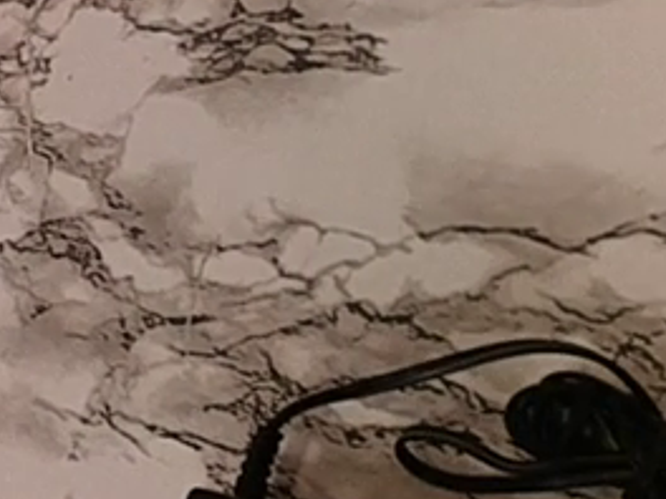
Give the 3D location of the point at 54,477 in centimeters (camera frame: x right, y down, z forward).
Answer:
(-7.2, 5.7, 21.0)

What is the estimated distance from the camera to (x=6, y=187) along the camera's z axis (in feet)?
0.85

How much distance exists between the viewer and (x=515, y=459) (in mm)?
162

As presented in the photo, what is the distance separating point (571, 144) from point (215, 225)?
3.49 inches

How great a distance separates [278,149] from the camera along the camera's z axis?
21.6 centimetres

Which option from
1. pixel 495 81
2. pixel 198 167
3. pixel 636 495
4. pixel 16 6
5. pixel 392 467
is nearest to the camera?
pixel 636 495

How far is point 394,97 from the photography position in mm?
207

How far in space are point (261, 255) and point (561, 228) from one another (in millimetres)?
71

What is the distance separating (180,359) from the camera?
20.6 centimetres

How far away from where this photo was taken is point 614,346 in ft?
0.53

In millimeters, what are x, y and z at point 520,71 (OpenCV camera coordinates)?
(43, -41, 195)

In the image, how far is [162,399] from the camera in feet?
0.67

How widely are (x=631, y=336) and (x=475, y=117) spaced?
6.4 centimetres

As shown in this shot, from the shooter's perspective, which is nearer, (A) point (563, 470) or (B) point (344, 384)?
(A) point (563, 470)

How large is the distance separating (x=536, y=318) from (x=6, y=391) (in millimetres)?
145

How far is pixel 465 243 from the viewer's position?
0.18 meters

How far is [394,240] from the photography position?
192 millimetres

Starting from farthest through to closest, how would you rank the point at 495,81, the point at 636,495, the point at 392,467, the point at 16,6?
the point at 16,6 > the point at 495,81 > the point at 392,467 > the point at 636,495

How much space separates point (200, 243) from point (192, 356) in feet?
0.10

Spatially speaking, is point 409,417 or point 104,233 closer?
point 409,417

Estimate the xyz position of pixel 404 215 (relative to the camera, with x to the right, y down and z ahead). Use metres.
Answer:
(0.016, -0.008, 0.194)

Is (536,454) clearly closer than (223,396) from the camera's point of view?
Yes

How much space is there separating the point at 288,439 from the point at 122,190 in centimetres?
8.9
